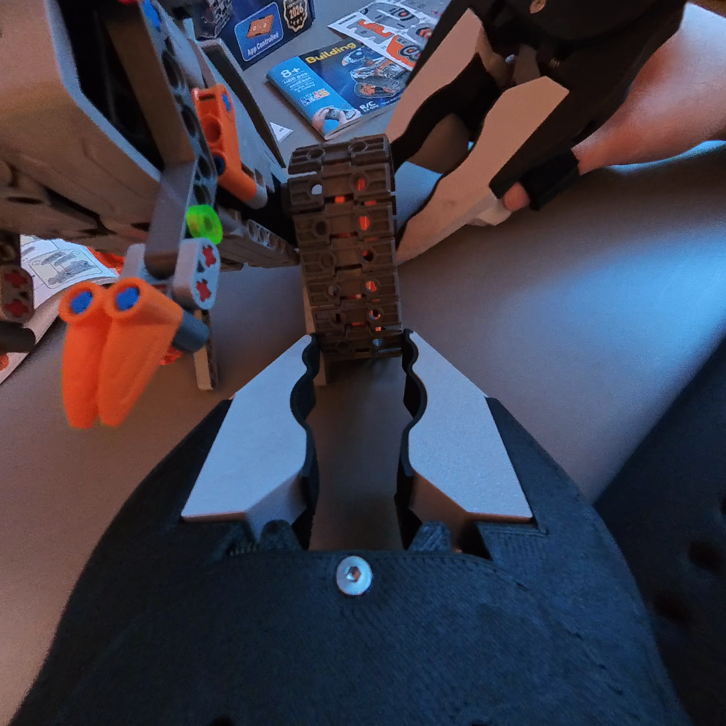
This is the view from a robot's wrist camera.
Q1. Depth-wise, the track at column 348, row 251 or the green disc at column 204, row 224: which comes first?
A1. the green disc

Q2. Say the depth of the grey model at column 78, row 137. Roughly is fine.
A2. 5 centimeters

Q3. how far away is the table at column 550, row 294 from the camera in this shot
Roughly is fine.
A3. 17 centimeters

Q4. Between point column 698, row 220 and point column 30, row 656, which is at greater depth?
A4. point column 698, row 220

Q5. point column 365, row 496 vs point column 260, row 411, which is further away
A5. point column 365, row 496

